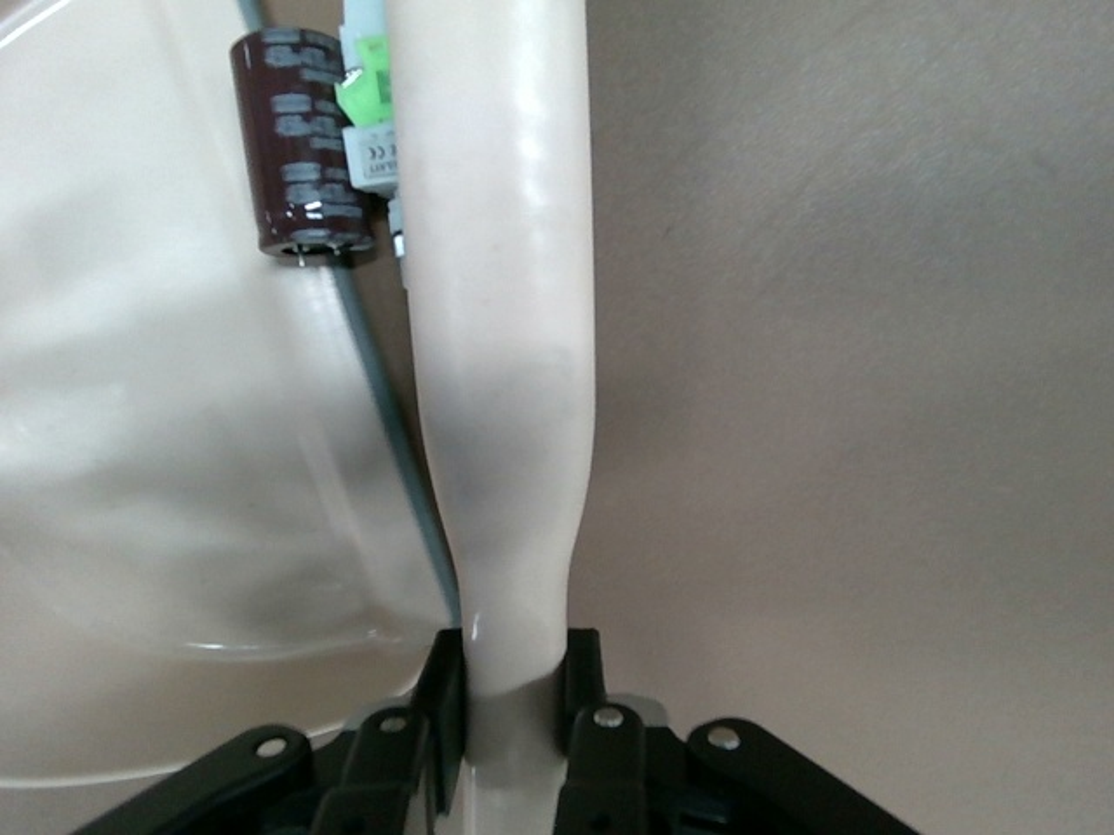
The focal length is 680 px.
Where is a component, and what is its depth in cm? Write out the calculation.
Location: (310, 213)
Edge pixels: (246, 151), (339, 137)
Size in the image = √((339 - 246)² + (151 - 137)²) = 94 px
Physical size ≈ 2.4 cm
Distance from the camera = focal length × physical size / size in the image = 680 × 2.4 / 94 = 17.4 cm
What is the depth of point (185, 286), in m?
0.198
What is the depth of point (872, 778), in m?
0.217
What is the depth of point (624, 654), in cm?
21.4
